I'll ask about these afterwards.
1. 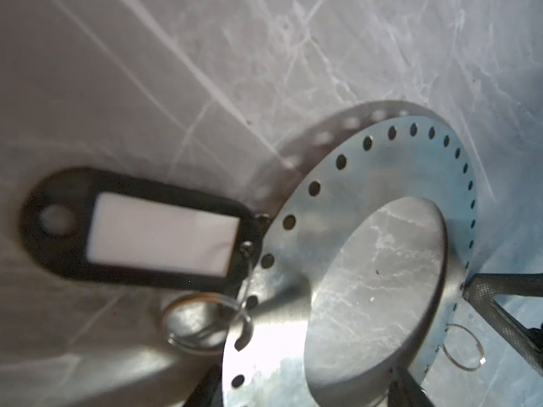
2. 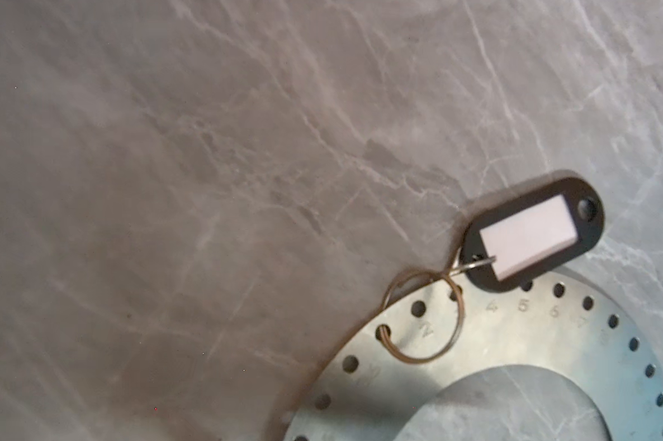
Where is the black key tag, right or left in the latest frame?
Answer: Right.
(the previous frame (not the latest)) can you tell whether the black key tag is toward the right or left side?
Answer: Left.
